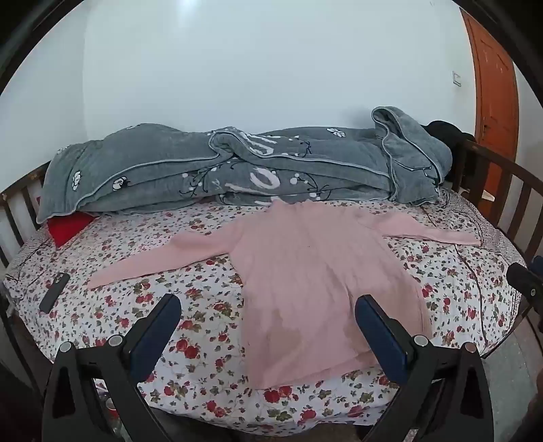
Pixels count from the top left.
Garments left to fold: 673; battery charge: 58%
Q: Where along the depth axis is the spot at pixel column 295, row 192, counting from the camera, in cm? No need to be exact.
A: 68
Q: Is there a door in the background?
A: Yes, on the right.
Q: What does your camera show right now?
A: A pink long-sleeved top is spread out on a bed with a floral sheet, with a bundled grey-blue blanket behind it and gripper fingers in the foreground.
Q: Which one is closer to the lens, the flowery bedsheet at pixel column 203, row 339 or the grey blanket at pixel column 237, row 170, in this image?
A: flowery bedsheet
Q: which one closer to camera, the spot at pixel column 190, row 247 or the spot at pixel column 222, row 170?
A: spot at pixel column 190, row 247
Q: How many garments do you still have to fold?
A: 673 garments
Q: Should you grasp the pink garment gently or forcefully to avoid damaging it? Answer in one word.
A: Gently
